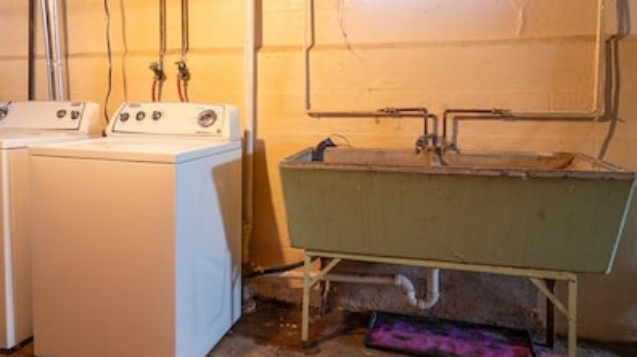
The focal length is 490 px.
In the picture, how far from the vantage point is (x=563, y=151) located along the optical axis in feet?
8.23

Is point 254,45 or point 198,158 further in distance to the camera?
point 254,45

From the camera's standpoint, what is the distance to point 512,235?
6.68ft

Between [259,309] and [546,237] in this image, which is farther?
[259,309]

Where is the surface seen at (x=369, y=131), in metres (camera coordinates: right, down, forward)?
(0.27, -0.26, 2.69)

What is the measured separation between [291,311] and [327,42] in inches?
60.3

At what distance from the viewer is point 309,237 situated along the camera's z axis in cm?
222

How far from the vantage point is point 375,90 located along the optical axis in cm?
266

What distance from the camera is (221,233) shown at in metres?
2.35

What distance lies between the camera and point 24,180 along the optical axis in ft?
7.08

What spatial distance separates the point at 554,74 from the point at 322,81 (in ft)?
3.79

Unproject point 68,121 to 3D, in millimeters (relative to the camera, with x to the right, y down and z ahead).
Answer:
(-1428, -326, 2659)

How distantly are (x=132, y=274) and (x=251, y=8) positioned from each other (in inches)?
61.9

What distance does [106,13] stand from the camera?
2.94 m

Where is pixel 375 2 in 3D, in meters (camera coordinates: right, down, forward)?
(0.30, -0.95, 2.62)

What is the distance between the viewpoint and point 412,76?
8.58ft

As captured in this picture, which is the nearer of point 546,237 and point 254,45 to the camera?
point 546,237

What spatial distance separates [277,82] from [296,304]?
1294 millimetres

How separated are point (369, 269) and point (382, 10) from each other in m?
1.40

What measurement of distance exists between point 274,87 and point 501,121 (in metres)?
1.22

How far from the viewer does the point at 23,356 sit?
7.14 feet
